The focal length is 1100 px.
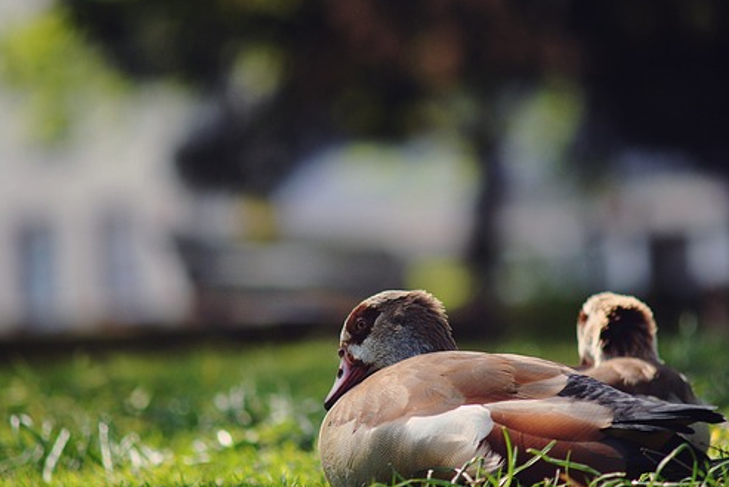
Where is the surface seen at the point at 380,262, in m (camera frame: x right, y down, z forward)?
(0.49, 0.59, 33.50)

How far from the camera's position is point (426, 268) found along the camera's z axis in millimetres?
35768

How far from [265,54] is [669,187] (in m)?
23.0

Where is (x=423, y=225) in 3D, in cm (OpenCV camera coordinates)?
(246, -74, 4591)

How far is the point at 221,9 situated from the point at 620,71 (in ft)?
16.6

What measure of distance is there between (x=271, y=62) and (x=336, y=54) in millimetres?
2024

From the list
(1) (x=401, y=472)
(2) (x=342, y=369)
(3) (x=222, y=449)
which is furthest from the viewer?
(3) (x=222, y=449)

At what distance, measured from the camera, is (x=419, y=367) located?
3.76 m

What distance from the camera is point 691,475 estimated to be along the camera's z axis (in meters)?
3.53

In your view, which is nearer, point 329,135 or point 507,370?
point 507,370

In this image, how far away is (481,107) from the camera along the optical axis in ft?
51.3

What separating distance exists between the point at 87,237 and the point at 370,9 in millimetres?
22428

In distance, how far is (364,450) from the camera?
3.61 m

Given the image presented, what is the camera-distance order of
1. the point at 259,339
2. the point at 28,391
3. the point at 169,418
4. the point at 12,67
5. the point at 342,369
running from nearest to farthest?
the point at 342,369, the point at 169,418, the point at 28,391, the point at 259,339, the point at 12,67

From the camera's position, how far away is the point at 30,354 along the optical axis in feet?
43.8

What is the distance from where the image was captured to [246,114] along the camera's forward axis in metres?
17.6

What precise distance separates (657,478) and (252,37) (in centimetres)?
1137

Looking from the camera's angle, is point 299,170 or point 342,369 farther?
point 299,170

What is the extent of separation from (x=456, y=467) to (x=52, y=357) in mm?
10161

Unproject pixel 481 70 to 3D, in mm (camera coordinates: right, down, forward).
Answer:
(1428, -2115, 13488)

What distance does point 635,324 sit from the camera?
468 cm

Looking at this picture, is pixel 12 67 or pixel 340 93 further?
pixel 12 67

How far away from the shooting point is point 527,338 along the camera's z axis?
11865mm
